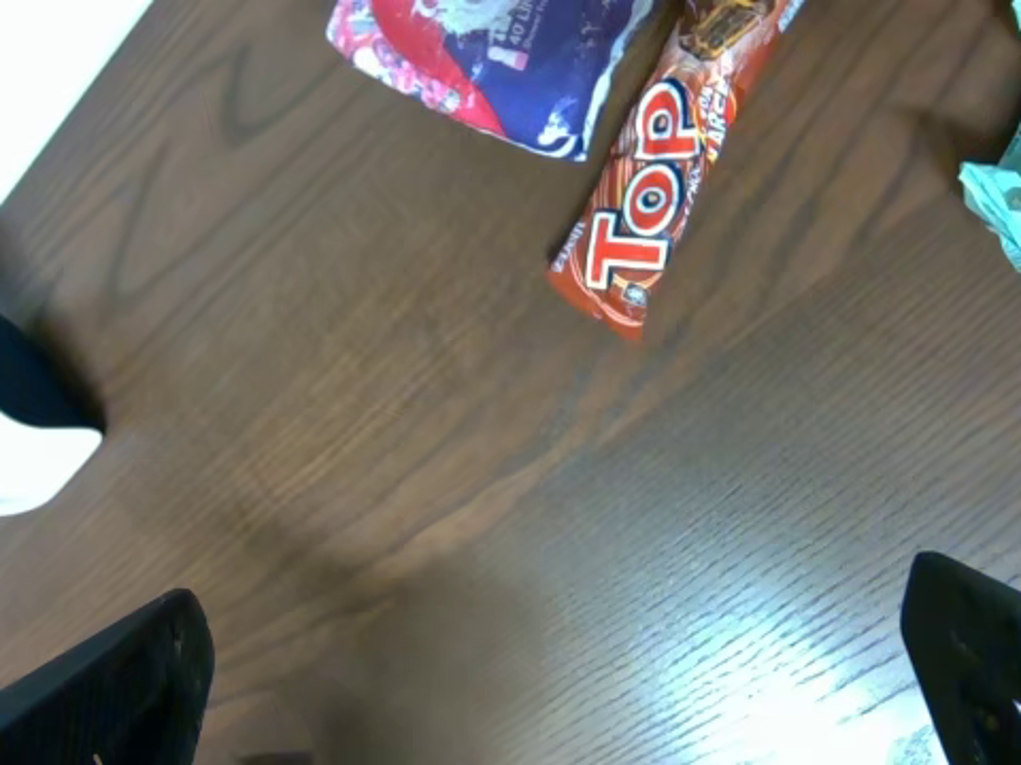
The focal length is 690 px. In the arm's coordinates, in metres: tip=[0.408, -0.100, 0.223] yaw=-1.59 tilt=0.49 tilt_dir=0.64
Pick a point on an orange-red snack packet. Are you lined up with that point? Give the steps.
Orange-red snack packet: at (609, 264)
Spot straight below the gripper: (695, 434)
Error right in the image ≈ -0.034 m
Error up in the image ≈ 0.075 m
Image right, in the arm's axes = (cos(yaw), sin(yaw)) = (cos(-1.59), sin(-1.59)) = (-0.019, -1.000)
Image up, in the arm's axes = (-sin(yaw), cos(yaw)) = (1.000, -0.019)
Move = error right * image right + error up * image up = -0.034 * (-0.019, -1.000) + 0.075 * (1.000, -0.019) = (0.076, 0.033) m
New position = tip + move = (0.408, -0.100) + (0.076, 0.033) = (0.484, -0.067) m
Length of the move = sqrt(0.076^2 + 0.033^2) = 0.083 m
Lined up (within 0.02 m)? 0.083 >= 0.02, so no
